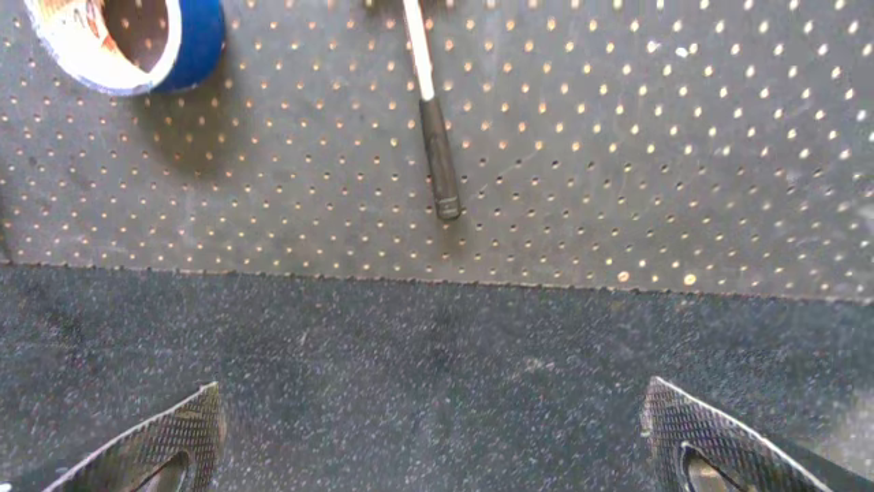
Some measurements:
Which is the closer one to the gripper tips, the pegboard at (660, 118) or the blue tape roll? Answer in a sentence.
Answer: When the pegboard and the blue tape roll are compared by distance to the fingertips, the closer is the pegboard.
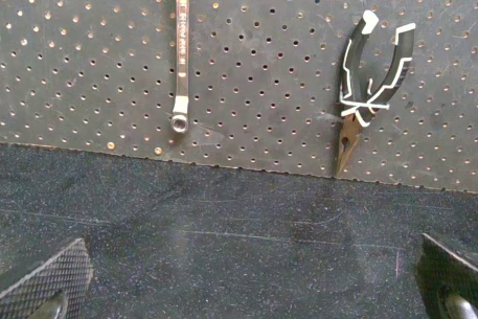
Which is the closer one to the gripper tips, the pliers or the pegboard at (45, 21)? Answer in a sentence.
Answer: When the pliers and the pegboard are compared by distance to the fingertips, the closer is the pliers.
